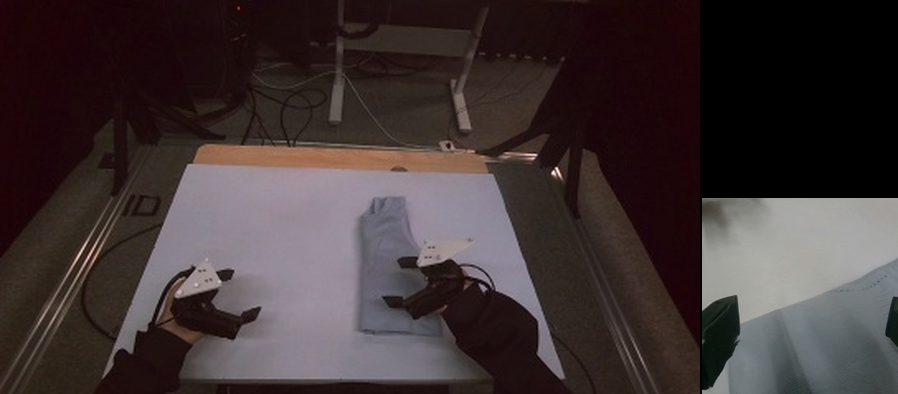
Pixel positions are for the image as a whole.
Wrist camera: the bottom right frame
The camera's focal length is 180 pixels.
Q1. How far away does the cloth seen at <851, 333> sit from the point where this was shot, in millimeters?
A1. Approx. 161 millimeters

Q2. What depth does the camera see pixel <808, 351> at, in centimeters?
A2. Approx. 15.6 centimeters

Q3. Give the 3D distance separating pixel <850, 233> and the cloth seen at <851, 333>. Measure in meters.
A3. Approx. 0.170 meters

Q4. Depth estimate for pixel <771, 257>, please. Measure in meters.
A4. Approx. 0.252 meters

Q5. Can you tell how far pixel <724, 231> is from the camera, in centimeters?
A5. Approx. 29.9 centimeters

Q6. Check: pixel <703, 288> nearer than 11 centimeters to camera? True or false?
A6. False

